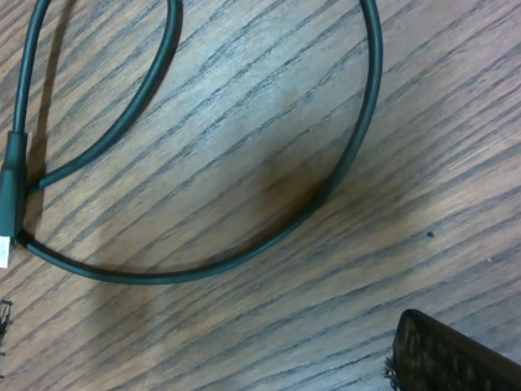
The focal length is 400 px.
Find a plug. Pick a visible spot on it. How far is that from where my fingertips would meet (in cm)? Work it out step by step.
Where the fingertips would meet: pixel (201, 329), depth ~ 9.5 cm
Plug: pixel (11, 197), depth ~ 14.6 cm
Ahead = object depth - fingertip depth = 14.6 - 9.5 = 5.1 cm
Right of the fingertips ~ -6.9 cm
Down from the fingertips ~ -2.9 cm
Distance = sqrt(ahead**2 + right**2 + down**2) = sqrt(5.1**2 + (-6.9)**2 + (-2.9)**2) = 9.1 cm
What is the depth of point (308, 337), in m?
0.142
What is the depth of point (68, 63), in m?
0.149
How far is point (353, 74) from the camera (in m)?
0.132
